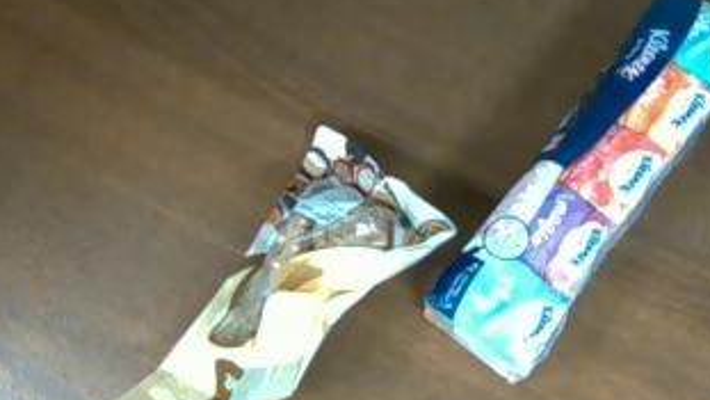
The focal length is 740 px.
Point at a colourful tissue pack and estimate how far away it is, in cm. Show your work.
Location: (503, 293)
Edge pixels: (550, 142), (640, 212)
Size in pixels = sqrt((640 - 550)^2 + (212 - 142)^2) = 114 px
Real size: about 6.7 cm
Depth = focal length * real size / size in pixels = 740 * 6.7 / 114 = 43.5 cm
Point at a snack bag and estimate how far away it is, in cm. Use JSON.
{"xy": [352, 229], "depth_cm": 43.6}
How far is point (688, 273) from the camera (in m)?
0.485
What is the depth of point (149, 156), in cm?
50.5
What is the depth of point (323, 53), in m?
0.524
